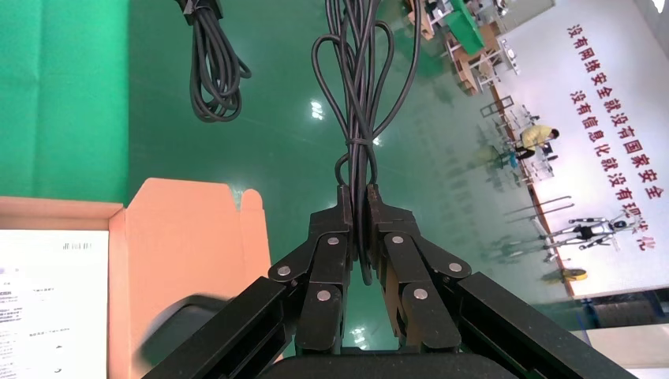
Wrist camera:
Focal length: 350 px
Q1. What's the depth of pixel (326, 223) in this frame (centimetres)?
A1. 12.7

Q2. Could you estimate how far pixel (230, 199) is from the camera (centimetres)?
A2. 59.0

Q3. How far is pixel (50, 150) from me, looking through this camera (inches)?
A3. 18.7

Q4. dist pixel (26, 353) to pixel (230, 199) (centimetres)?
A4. 31.5

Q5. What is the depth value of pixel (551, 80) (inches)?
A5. 204.5

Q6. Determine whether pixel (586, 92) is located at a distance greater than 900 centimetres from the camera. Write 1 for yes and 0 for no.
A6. 0

